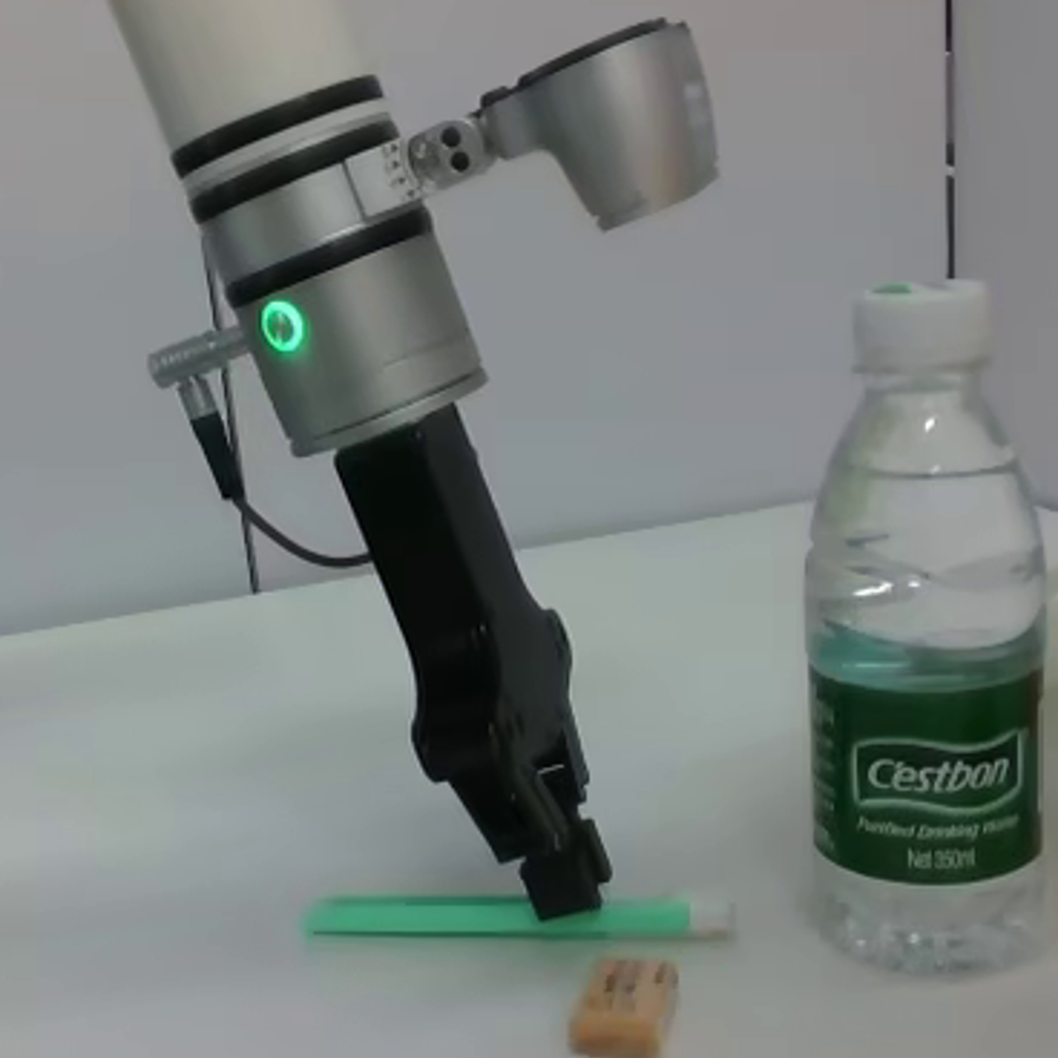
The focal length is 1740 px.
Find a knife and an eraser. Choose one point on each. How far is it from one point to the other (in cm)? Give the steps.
Knife: pixel (406, 915), depth ≈ 51.4 cm
Eraser: pixel (631, 1004), depth ≈ 44.1 cm
Difference in the image plane ≈ 5.9 cm
Depth difference = 51.4 - 44.1 = 7.3 cm
Straight-line distance = √(difference in the image plane² + depth difference²) = √(5.9² + 7.3²) = 9.4 cm
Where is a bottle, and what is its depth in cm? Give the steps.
Location: (927, 651)
Edges: (925, 286), (925, 973)
Span in pixels = 973 - 286 = 687 px
Actual span ≈ 17.8 cm
Distance from the camera = focal length · actual span / span in pixels = 1740 · 17.8 / 687 = 45.1 cm
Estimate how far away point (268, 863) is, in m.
0.576
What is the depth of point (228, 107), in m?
0.402
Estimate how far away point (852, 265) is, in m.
0.945
